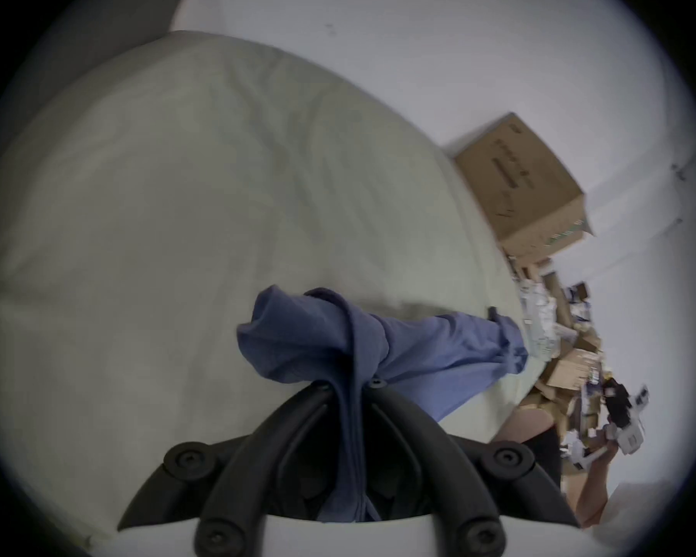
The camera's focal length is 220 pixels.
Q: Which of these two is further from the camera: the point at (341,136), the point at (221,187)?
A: The point at (341,136).
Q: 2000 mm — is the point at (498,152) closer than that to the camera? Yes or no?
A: Yes.
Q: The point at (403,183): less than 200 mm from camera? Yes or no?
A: No.
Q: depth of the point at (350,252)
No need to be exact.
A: 252 mm.
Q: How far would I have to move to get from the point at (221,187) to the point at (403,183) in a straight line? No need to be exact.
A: 360 mm.
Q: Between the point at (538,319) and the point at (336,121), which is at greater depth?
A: The point at (538,319).
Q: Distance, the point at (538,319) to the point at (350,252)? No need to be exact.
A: 1005 mm.
